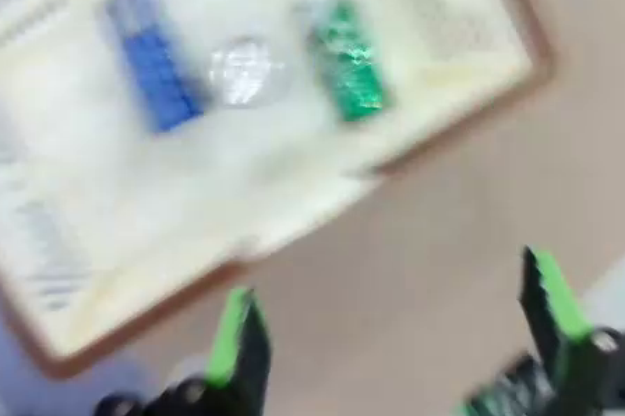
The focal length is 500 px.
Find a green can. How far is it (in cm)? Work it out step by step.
Location: (339, 48)
Endpoints: (312, 62), (369, 41)
Apparent size = √((369 - 312)² + (62 - 41)²) = 61 px
Real size ≈ 5.5 cm
Distance from the camera = focal length · real size / apparent size = 500 · 5.5 / 61 = 45.1 cm
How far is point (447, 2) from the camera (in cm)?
39.6
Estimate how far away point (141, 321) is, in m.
0.26
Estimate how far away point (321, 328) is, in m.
0.50
